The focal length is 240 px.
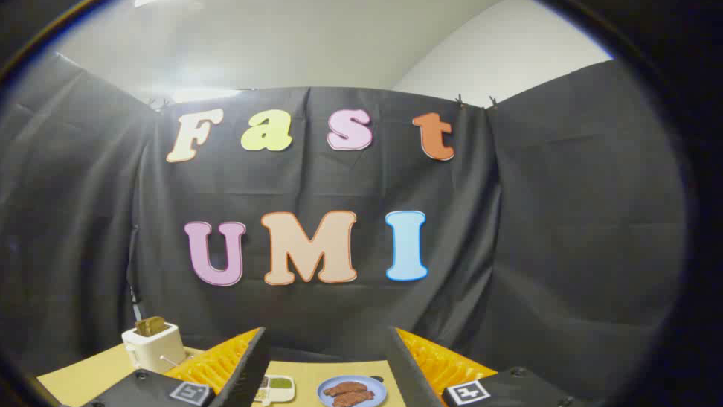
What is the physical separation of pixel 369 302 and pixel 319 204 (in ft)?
1.51

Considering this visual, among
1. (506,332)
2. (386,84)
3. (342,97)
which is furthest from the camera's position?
(386,84)

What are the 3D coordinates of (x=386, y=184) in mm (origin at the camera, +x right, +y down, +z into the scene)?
(98, -85, 955)

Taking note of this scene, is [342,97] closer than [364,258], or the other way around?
[364,258]

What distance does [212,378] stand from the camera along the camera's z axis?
0.06 metres

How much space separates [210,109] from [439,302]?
150.8cm

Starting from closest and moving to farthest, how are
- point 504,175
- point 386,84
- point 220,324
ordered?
1. point 220,324
2. point 504,175
3. point 386,84

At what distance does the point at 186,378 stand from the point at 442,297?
94.5 cm

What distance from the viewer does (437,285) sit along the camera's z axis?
33.25 inches

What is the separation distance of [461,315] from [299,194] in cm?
84.6

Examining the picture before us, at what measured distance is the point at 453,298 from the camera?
849mm

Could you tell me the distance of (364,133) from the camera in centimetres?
102.3

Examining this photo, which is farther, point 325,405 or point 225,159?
point 225,159

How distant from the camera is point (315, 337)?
788 mm

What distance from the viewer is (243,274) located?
83.4 centimetres

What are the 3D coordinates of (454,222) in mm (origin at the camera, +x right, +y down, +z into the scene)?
(371, 74, 927)

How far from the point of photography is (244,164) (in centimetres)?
94.6

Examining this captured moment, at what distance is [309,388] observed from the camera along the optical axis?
1.604 feet

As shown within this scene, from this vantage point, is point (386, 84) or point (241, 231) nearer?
point (241, 231)

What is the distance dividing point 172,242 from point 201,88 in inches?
39.72

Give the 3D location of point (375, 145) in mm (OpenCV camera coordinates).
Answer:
(61, -280, 1000)

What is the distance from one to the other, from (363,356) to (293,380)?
0.33 m

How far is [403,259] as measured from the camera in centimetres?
88.2
